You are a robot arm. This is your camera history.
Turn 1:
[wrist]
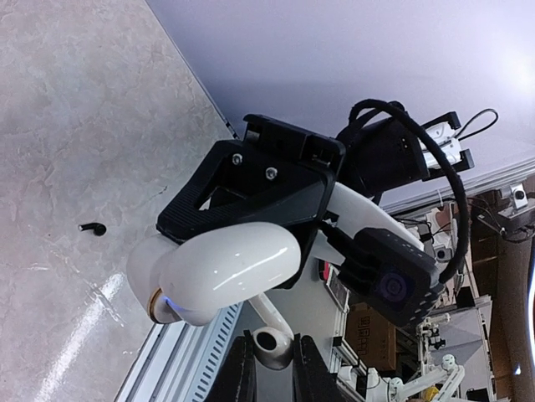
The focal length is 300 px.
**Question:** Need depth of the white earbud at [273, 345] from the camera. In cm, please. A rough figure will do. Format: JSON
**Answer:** {"answer_cm": 8}

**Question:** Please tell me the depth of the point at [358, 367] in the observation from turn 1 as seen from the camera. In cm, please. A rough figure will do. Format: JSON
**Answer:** {"answer_cm": 80}

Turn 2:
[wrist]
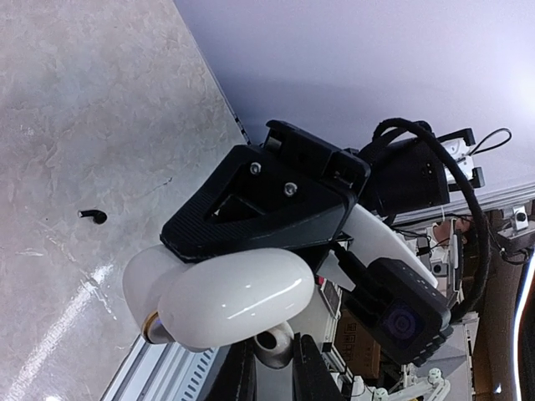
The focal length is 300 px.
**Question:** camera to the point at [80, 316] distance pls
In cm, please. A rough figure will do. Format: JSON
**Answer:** {"answer_cm": 24}

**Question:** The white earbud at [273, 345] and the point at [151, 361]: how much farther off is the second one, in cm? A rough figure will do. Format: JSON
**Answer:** {"answer_cm": 21}

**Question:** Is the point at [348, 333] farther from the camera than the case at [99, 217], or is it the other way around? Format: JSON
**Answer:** {"answer": "point at [348, 333]"}

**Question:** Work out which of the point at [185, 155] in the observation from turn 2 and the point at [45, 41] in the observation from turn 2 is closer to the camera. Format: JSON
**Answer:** {"answer": "point at [45, 41] in the observation from turn 2"}

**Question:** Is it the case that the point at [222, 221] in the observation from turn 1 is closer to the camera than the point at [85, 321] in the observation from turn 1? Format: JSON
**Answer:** {"answer": true}

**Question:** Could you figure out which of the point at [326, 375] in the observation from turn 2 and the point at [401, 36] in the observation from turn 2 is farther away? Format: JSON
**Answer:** {"answer": "point at [401, 36] in the observation from turn 2"}

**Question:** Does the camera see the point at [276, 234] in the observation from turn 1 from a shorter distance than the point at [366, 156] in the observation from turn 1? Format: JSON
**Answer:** {"answer": true}

